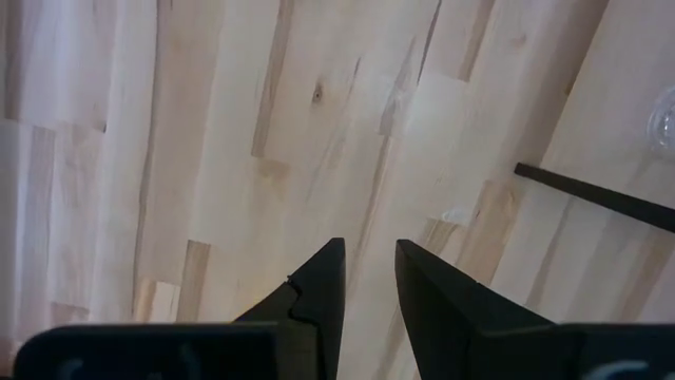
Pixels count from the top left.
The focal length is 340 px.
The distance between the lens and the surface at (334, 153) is 31.9cm.
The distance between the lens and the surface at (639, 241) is 34.2cm.
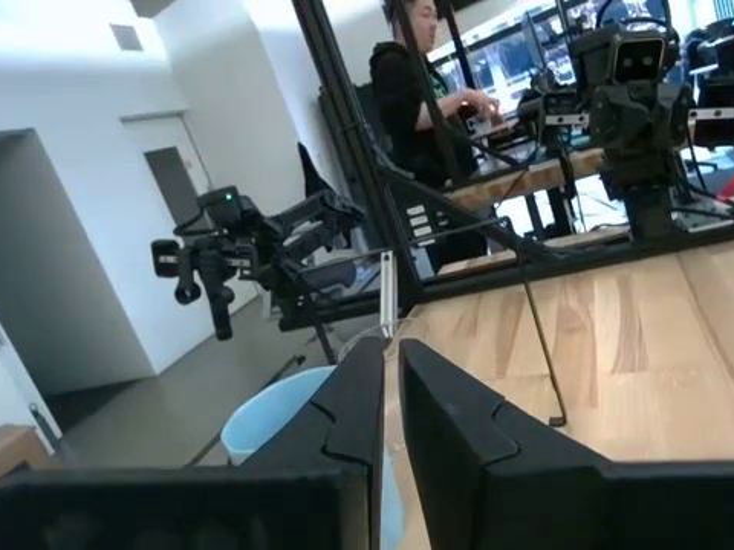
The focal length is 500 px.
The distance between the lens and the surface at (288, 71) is 443.5cm.
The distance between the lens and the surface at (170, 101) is 448.2cm.
